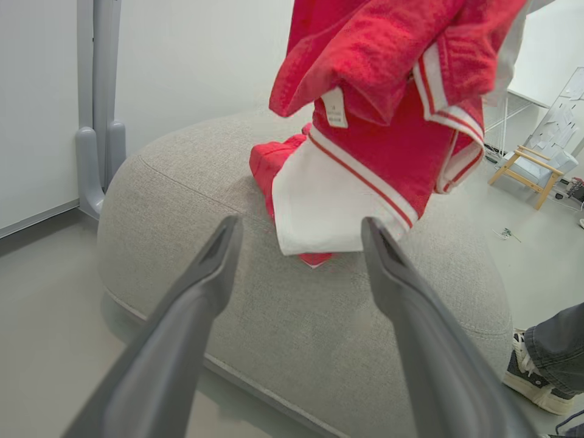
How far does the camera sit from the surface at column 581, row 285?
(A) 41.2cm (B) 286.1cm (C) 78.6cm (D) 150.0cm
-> D
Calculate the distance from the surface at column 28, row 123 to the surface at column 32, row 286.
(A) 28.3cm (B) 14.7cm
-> A
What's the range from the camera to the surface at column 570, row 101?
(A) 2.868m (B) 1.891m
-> A
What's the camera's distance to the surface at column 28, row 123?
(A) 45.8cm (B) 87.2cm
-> A
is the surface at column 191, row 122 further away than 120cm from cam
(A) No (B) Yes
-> A
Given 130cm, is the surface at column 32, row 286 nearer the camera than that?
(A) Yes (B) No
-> A
